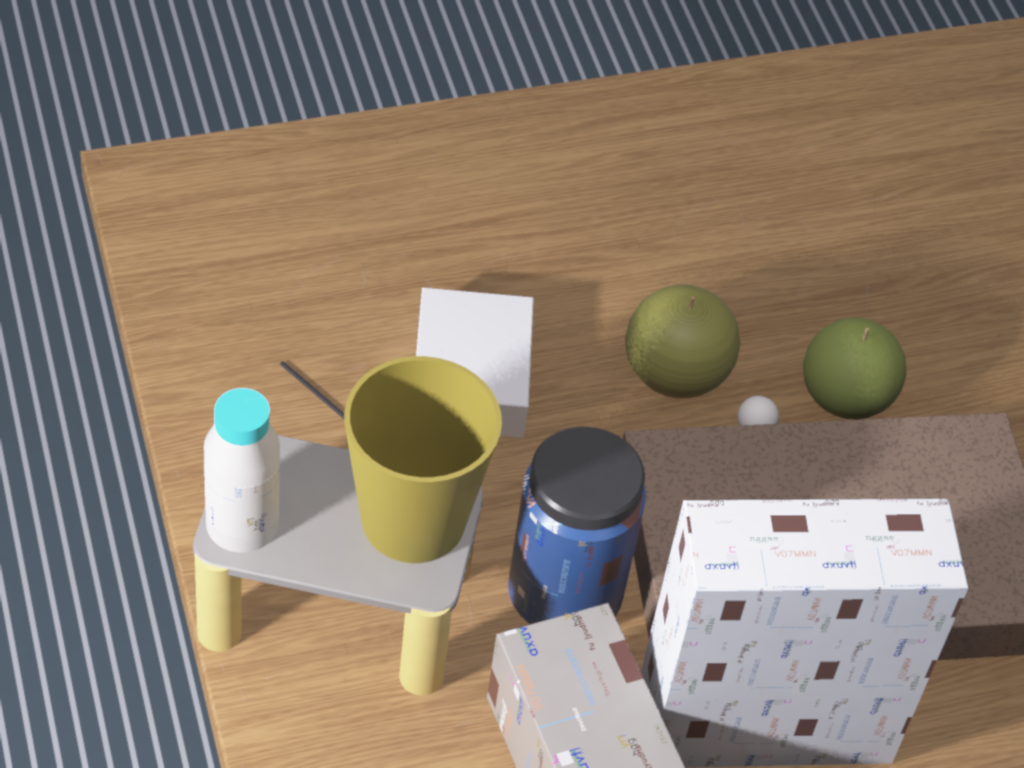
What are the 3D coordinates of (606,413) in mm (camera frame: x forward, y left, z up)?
(1579, -63, -20)

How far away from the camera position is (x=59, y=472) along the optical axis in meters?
2.423

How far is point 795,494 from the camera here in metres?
1.502

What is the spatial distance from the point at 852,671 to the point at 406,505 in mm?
269

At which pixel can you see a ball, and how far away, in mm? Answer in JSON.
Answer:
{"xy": [758, 411], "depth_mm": 1558}

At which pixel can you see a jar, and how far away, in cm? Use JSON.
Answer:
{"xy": [576, 524], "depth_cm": 137.2}

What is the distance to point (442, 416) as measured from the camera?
4.526ft

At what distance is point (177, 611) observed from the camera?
7.659 feet

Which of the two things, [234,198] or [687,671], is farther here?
[234,198]

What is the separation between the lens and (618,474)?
4.549 ft

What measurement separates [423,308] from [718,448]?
8.60 inches

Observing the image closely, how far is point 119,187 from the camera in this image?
65.51 inches

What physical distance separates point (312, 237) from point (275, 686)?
0.359 metres

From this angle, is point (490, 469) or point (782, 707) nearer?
point (782, 707)

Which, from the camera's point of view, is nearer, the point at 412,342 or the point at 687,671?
the point at 687,671

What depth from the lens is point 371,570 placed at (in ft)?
4.529

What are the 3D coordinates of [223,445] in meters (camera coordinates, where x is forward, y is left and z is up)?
(1.313, 0.159, -0.034)

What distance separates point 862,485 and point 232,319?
0.433 meters

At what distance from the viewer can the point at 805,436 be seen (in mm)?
1531
